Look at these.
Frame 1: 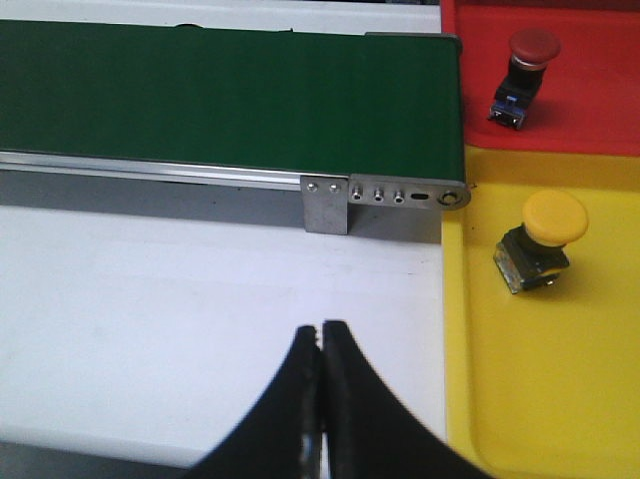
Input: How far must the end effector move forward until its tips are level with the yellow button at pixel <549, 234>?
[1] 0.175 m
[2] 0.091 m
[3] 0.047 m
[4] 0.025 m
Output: 1
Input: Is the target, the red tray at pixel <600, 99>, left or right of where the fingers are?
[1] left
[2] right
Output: 2
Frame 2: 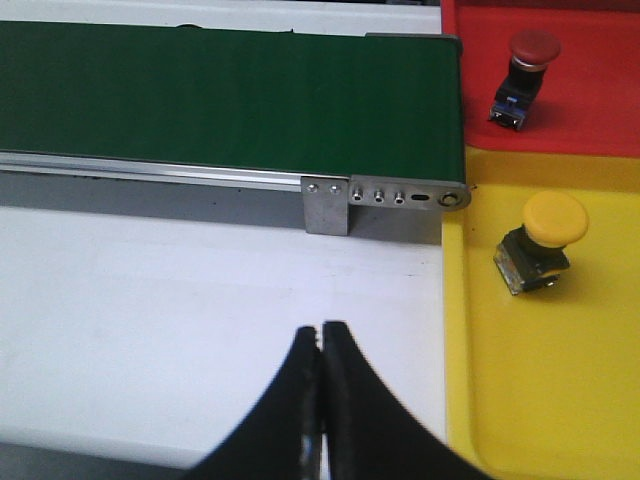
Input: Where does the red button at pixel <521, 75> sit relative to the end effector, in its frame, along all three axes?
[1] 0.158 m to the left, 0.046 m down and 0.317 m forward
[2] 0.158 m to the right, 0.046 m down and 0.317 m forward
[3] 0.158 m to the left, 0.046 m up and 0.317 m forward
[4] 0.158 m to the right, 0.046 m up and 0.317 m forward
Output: 4
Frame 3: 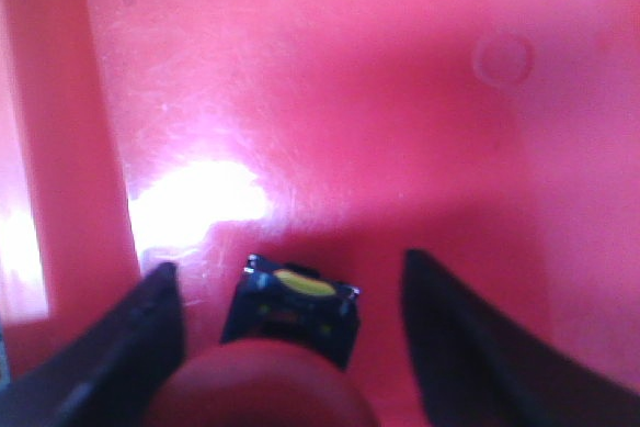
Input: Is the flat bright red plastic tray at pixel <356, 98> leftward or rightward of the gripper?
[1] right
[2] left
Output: 1
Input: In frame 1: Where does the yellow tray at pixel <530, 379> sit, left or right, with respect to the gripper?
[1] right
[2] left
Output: 1
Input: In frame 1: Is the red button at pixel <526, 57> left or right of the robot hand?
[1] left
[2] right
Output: 2
